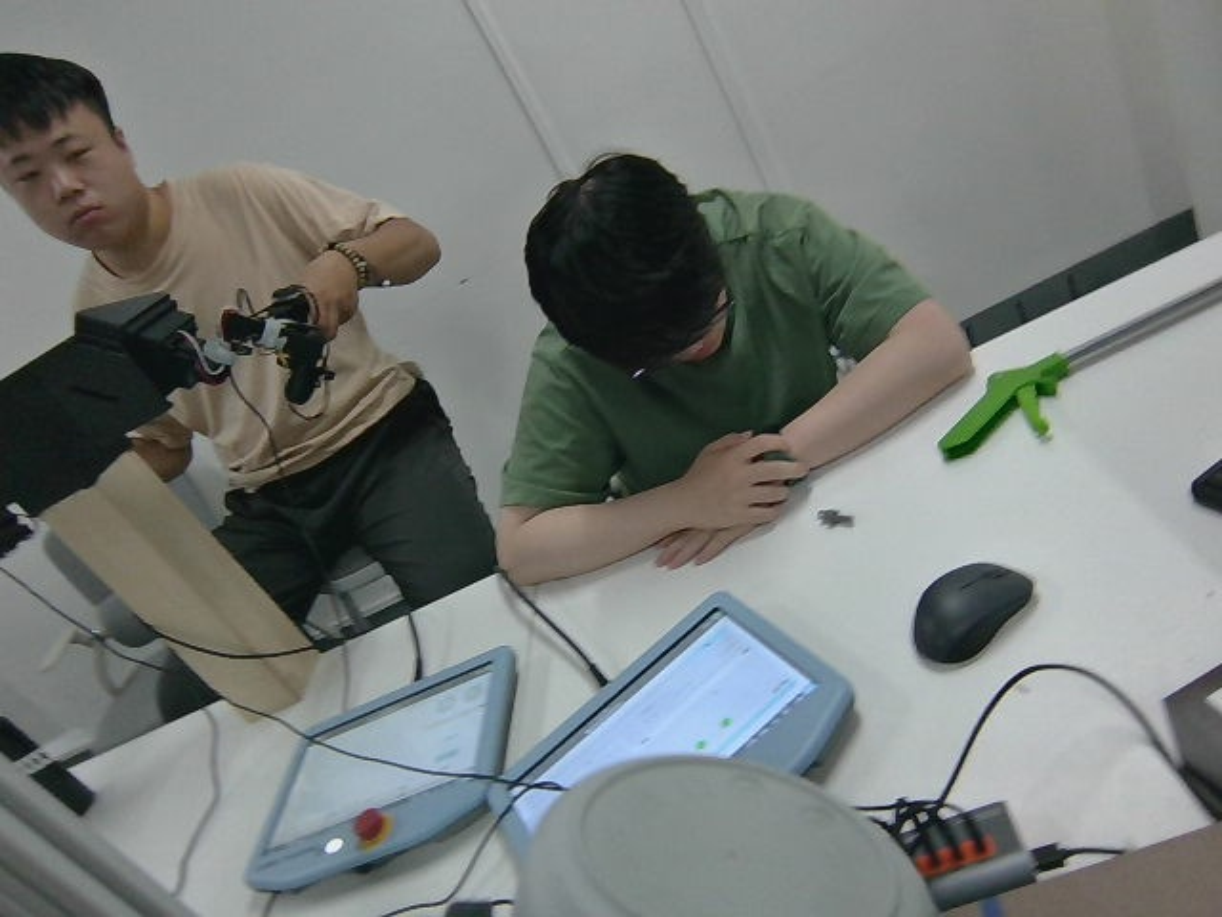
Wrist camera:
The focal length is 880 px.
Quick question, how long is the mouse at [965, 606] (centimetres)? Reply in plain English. Estimated 10.1 cm.
